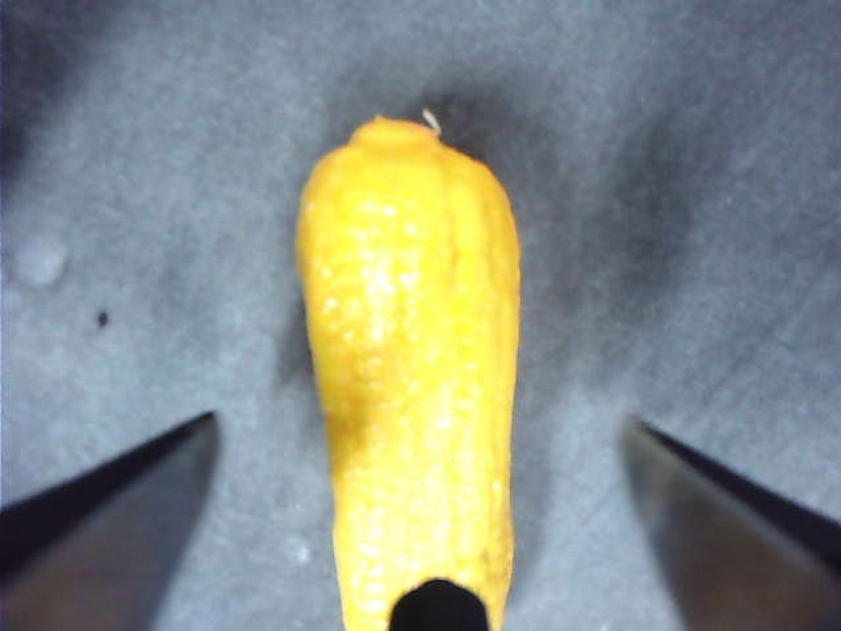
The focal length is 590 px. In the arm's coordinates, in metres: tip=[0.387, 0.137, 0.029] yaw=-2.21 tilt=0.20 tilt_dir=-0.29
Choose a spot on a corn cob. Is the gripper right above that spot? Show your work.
Corn cob: at (414, 381)
Going straight down, the gripper lands at: (430, 428)
Offset right in the picture: about -0.002 m
Offset up in the picture: about 0.018 m
Picture right, in the arm's axes = (cos(yaw), sin(yaw)) = (cos(-2.21), sin(-2.21)) = (-0.597, -0.803)
Picture up, in the arm's axes = (-sin(yaw), cos(yaw)) = (0.803, -0.597)
Move = offset right * picture right + offset up * picture up = -0.002 * (-0.597, -0.803) + 0.018 * (0.803, -0.597) = (0.016, -0.009) m
Goal = tip + move = (0.387, 0.137) + (0.016, -0.009) = (0.403, 0.128) m
Length of the move = sqrt(0.016^2 + (-0.009)^2) = 0.018 m
Lined up (within 0.02 m)? 0.018 < 0.02, so yes
